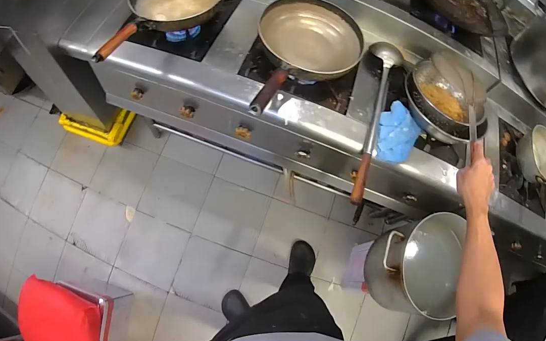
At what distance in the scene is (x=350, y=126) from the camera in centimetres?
77.1

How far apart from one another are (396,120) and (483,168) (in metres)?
0.285

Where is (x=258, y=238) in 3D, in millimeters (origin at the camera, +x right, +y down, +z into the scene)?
(-66, 314, 1411)

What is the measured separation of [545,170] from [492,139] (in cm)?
28.3

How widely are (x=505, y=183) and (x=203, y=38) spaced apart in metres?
1.059

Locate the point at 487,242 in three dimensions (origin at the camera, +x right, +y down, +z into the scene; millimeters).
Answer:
(365, 121, 426)

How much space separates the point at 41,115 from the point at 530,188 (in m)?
2.346

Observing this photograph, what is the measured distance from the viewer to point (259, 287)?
1312 mm

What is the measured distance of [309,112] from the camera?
2.584 feet

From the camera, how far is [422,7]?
77.5cm

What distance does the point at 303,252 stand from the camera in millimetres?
1396

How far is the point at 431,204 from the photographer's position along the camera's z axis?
3.001 ft

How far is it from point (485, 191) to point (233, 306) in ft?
3.680

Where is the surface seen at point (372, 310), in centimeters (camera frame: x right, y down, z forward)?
(48.6, 67.6, 134.8)

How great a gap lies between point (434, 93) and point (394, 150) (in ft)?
0.754

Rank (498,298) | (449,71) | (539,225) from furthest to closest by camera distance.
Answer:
(539,225), (449,71), (498,298)

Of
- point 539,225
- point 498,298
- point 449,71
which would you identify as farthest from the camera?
point 539,225

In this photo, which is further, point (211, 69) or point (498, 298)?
point (211, 69)

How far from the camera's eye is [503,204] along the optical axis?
78.7cm

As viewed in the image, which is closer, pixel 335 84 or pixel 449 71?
pixel 449 71

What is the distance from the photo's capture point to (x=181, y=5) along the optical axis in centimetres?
75.3

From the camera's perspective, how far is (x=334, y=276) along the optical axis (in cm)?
139.5
